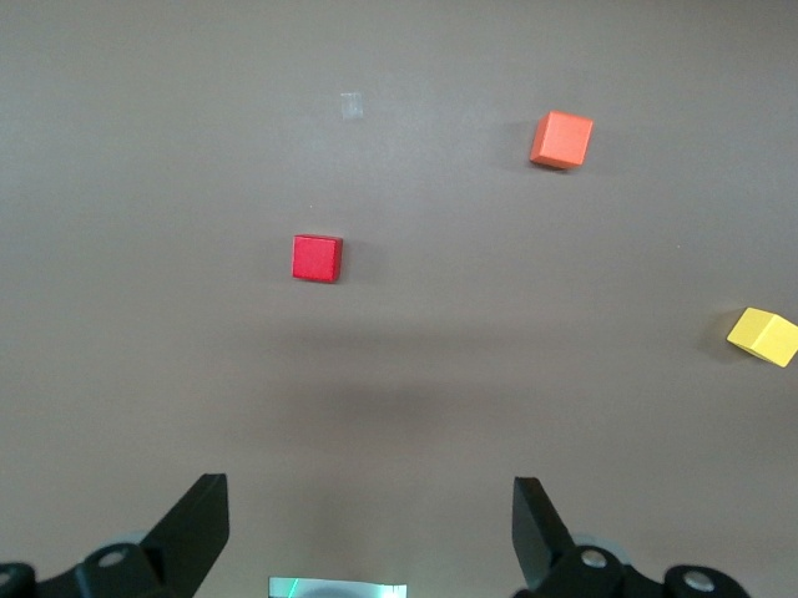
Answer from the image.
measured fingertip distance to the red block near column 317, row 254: 42cm
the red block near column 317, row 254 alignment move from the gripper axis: left: 9cm / up: 8cm
